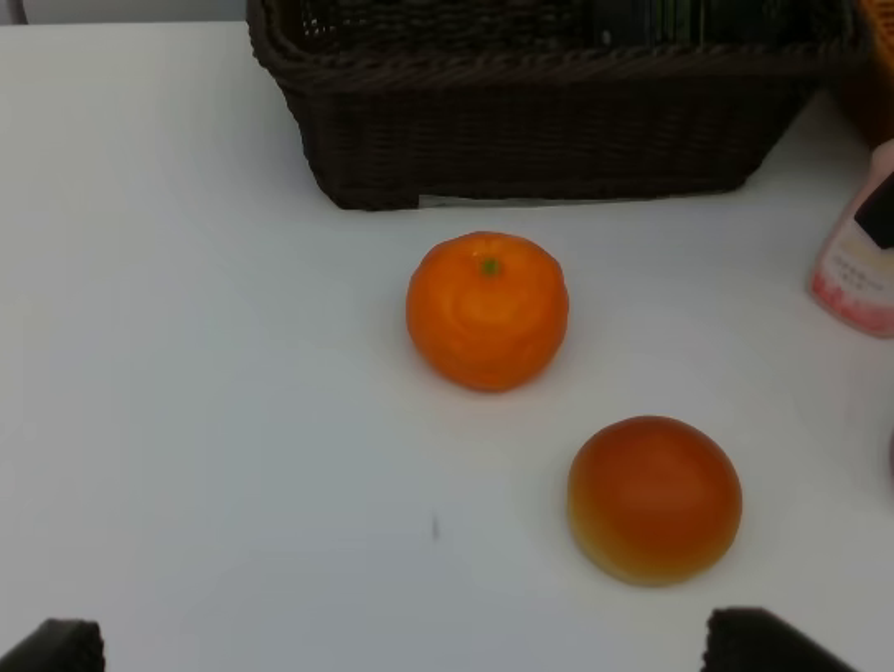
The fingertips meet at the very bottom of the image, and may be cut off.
Would the tool's pointing direction hit within 3 cm of the tangerine? True or false? false
Checking alignment with the red-orange fruit: does the arm go left or right? right
What is the projected distance from the fingertips to the red-orange fruit along the approach direction in cm? Digits only. 21.0
